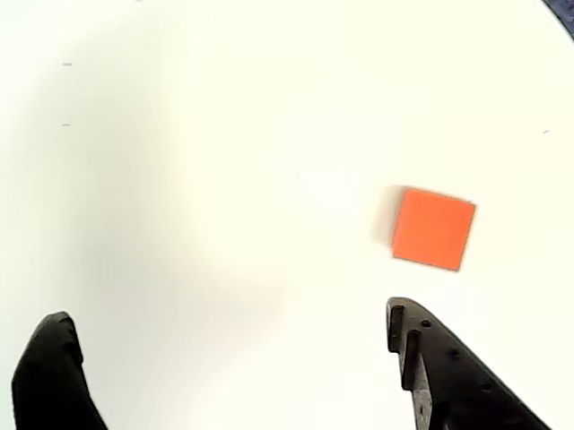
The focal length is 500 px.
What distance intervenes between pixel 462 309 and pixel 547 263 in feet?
0.118

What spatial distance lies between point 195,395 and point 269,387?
30mm

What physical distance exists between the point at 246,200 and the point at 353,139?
0.043m

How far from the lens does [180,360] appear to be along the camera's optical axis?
17.2 cm

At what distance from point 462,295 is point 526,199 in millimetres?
41

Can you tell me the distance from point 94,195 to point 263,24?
9.2 cm

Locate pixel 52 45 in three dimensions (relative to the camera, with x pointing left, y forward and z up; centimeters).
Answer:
(12.0, 17.4, 7.4)

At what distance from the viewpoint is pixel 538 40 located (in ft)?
0.524

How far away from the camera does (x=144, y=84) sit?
17.2cm

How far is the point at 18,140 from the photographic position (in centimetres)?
17.6

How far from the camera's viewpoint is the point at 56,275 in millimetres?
176

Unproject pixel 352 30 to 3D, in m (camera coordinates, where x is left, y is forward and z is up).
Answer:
(-0.010, 0.167, 0.066)

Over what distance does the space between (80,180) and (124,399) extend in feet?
0.299

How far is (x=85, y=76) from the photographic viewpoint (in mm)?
173

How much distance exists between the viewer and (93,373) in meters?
0.175

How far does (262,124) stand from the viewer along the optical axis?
0.557 feet

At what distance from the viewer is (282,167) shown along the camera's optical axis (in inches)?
6.66

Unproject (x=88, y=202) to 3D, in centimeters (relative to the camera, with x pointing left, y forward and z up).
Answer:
(9.3, 17.5, 0.4)
